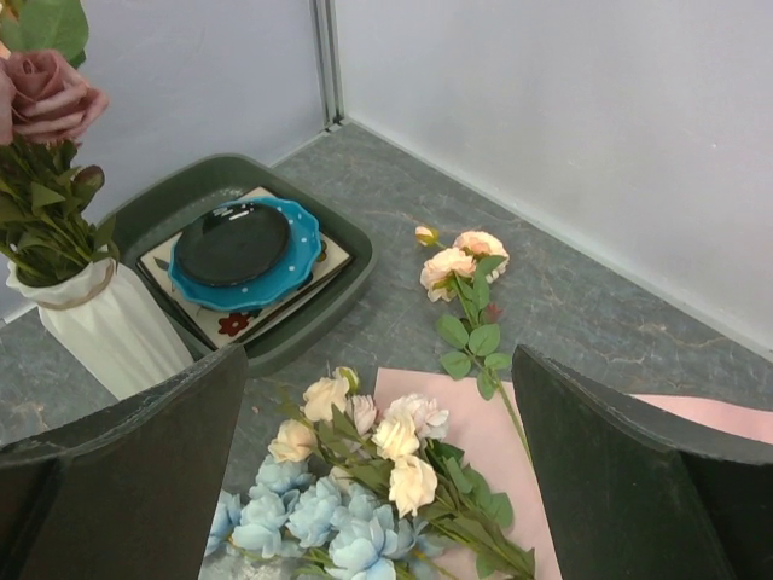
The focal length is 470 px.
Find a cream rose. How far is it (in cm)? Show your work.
Pixel: (412, 480)
Edge pixels: (413, 456), (413, 515)
Size in pixels = 515 − 456 = 59 px
True size ≈ 4.7 cm
Distance from the camera = focal length × true size ÷ size in pixels = 470 × 4.7 ÷ 59 = 37.4 cm
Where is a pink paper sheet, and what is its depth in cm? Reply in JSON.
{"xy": [481, 429], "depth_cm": 51.4}
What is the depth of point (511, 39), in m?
0.589
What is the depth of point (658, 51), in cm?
48.4
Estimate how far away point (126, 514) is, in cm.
8.1
